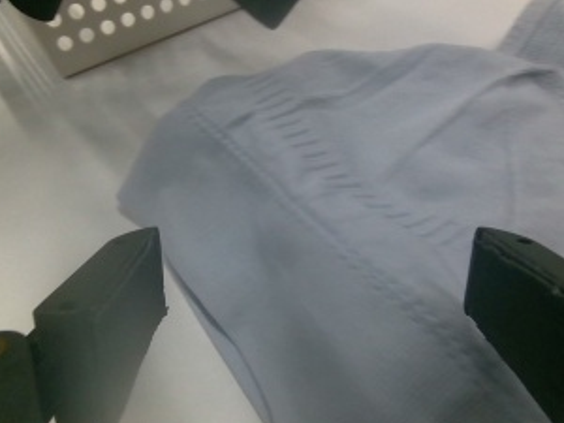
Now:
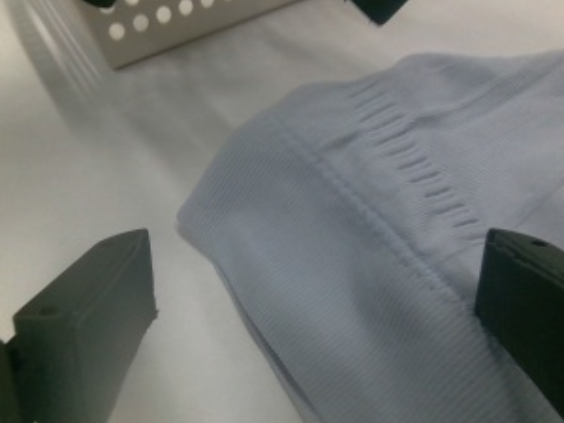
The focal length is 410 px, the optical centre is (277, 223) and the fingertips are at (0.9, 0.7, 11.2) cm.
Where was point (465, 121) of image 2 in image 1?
[353, 103]
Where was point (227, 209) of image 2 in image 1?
[157, 187]
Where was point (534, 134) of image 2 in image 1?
[405, 111]
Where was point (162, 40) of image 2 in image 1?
[109, 50]
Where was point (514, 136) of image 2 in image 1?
[389, 113]
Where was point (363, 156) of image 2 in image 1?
[257, 130]
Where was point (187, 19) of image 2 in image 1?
[130, 31]
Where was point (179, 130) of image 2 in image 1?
[121, 128]
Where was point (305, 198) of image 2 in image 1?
[216, 171]
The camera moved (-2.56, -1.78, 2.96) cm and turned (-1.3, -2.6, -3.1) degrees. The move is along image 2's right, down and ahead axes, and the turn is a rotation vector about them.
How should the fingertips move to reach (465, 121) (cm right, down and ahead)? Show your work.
In image 1: (353, 103)
Lens distortion: small
With the camera's turn undone = (353, 103) rotated by (1.3, 2.6, 3.1) degrees = (380, 96)
Parallax in x = 380 − 465 = -85 px
Pixels from centre = 380 − 277 = 103 px
Depth = (focal length × move right − pixels from centre × move ahead) ÷ parallax = (410 × (-2.56) − 103 × 2.96) ÷ (-85) = (-1049.6 − 304.88) ÷ (-85) = -1354.48 ÷ (-85) = 15.9 cm
Right of the camera = (x − centre x) × depth ÷ focal length = (465 − 277) × 15.9 ÷ 410 = 7.3 cm
Down from the camera = (y − centre y) × depth ÷ focal length = (121 − 223) × 15.9 ÷ 410 = -4.0 cm
From the fingertips = (right, down, depth) − fingertips = (7.3, -4.0, 15.9) − (0.9, 0.7, 11.2) = (6.4, -4.7, 4.7) cm
Between the fingers? no
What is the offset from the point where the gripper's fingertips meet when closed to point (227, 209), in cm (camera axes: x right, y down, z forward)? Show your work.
In image 1: (157, 187)
Lens distortion: small
With the camera's turn undone = (157, 187) rotated by (1.3, 2.6, 3.1) degrees = (179, 172)
Parallax in x = 179 − 227 = -48 px
Pixels from centre = 179 − 277 = -98 px
Depth = (focal length × move right − pixels from centre × move ahead) ÷ parallax = (410 × (-2.56) − (-98) × 2.96) ÷ (-48) = (-1049.6 − (-290.08)) ÷ (-48) = -759.52 ÷ (-48) = 15.8 cm
Right of the camera = (x − centre x) × depth ÷ focal length = (227 − 277) × 15.8 ÷ 410 = -1.9 cm
Down from the camera = (y − centre y) × depth ÷ focal length = (209 − 223) × 15.8 ÷ 410 = -0.5 cm
From the fingertips = (right, down, depth) − fingertips = (-1.9, -0.5, 15.8) − (0.9, 0.7, 11.2) = (-2.8, -1.2, 4.6) cm
Between the fingers? no
